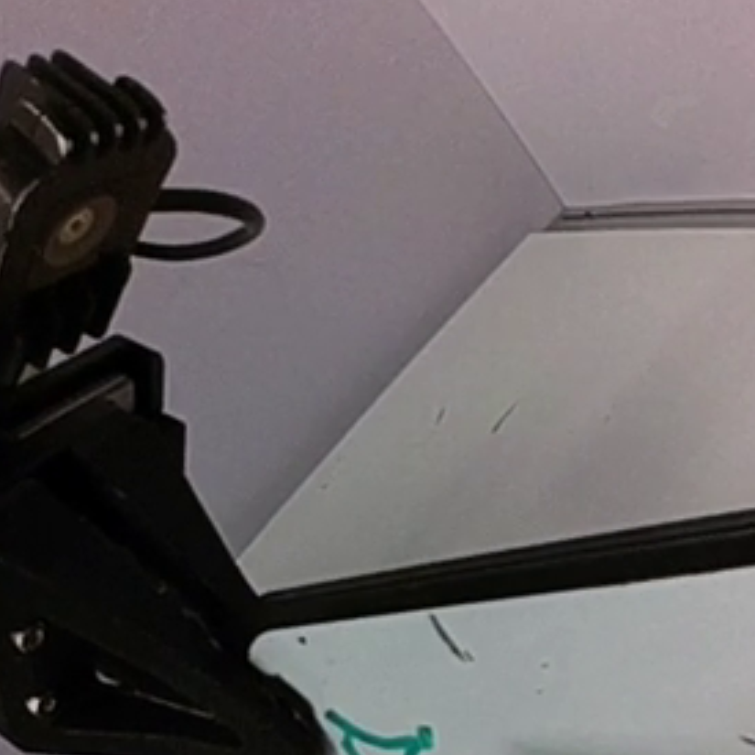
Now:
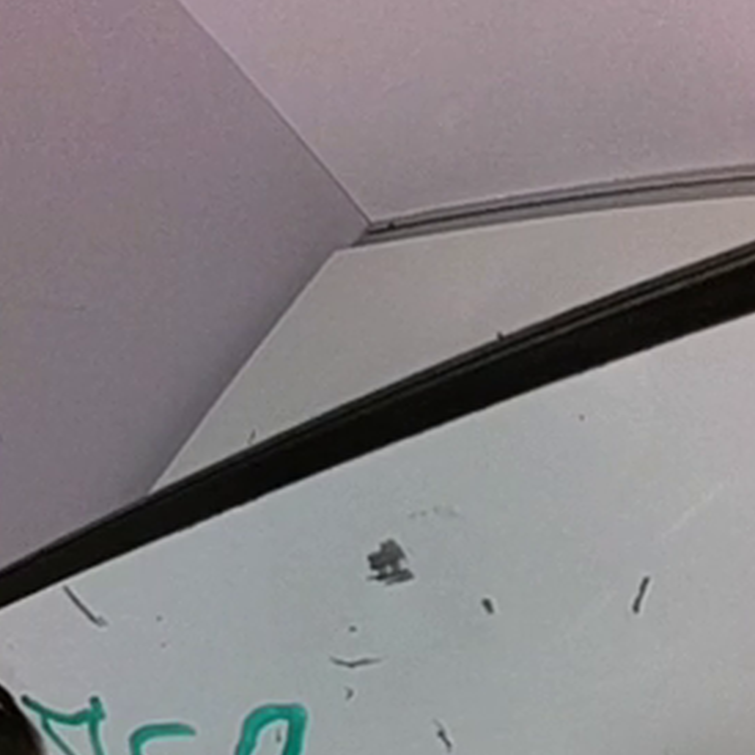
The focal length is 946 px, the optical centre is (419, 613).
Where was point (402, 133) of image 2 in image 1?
[611, 123]
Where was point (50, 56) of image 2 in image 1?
[257, 5]
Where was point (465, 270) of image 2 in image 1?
[673, 272]
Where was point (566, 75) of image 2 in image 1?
out of view
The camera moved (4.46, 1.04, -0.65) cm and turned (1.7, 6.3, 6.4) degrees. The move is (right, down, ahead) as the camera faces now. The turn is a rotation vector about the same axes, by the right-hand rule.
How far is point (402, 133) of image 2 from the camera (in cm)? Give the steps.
In image 1: (611, 123)
Lens distortion: too large to triangulate
Depth by eye ≈ 65.5 cm
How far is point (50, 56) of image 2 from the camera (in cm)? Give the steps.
In image 1: (257, 5)
Lens distortion: too large to triangulate
Depth by eye ≈ 57.7 cm
